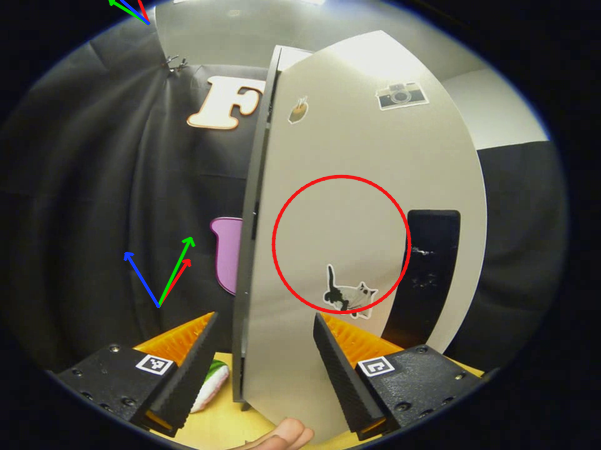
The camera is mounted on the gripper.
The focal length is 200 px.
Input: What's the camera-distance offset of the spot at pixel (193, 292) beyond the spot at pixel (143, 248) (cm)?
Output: 8.5
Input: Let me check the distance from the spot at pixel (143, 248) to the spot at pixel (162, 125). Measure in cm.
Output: 48.8
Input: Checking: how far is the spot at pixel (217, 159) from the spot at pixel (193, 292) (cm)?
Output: 50.8
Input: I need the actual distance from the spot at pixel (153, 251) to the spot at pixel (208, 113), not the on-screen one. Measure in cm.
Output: 56.4
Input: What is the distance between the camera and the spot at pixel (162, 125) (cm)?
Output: 49.4
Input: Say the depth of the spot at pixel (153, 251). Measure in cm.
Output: 50.6
